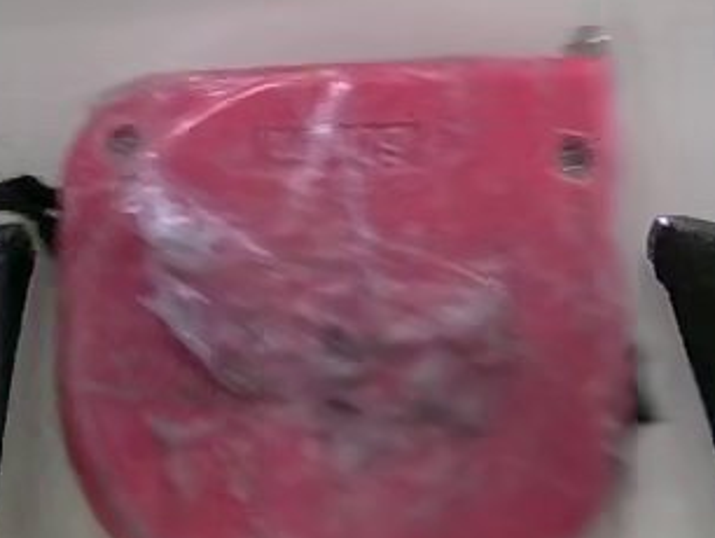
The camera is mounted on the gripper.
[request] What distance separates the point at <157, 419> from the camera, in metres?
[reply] 0.085
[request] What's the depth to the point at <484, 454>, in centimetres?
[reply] 8.6
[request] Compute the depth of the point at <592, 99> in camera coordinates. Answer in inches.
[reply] 3.6
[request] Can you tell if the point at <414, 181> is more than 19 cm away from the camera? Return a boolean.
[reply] false
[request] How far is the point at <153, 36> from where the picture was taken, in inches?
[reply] 4.1
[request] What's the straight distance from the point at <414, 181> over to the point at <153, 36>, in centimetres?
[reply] 3.8
